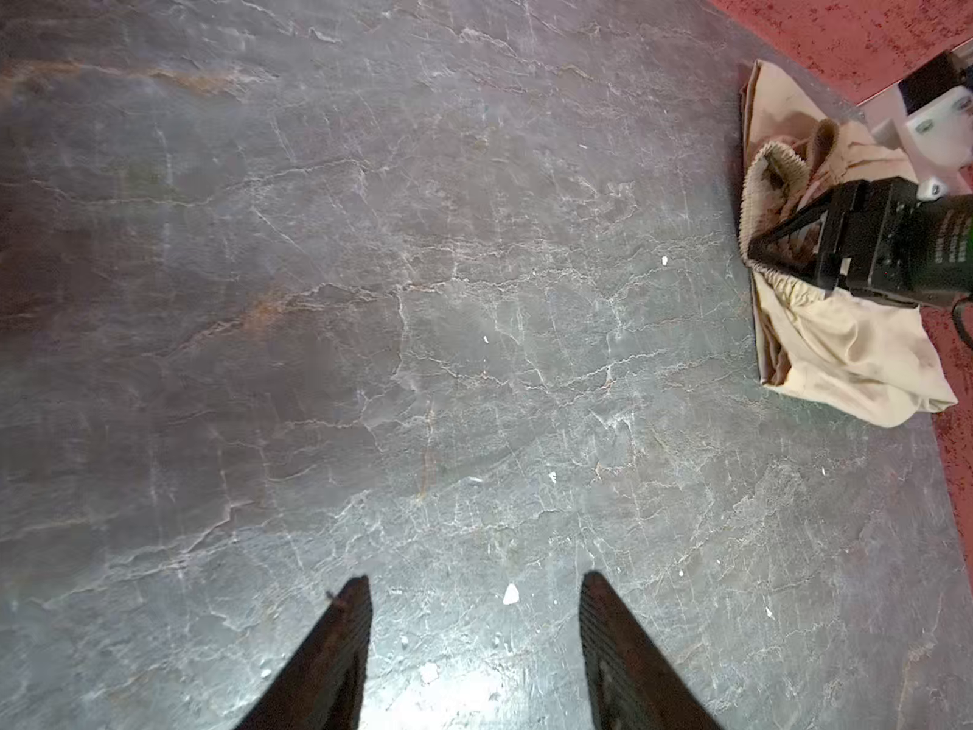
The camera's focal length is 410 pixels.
the beige cloth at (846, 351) horizontal offset from tool tip	31.9 centimeters to the right
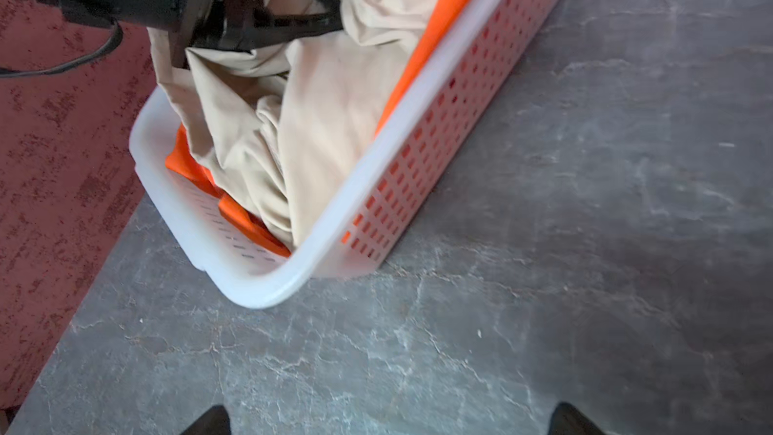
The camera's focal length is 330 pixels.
the beige cloth at (278, 151) horizontal offset from tool tip	6.4 centimeters to the left
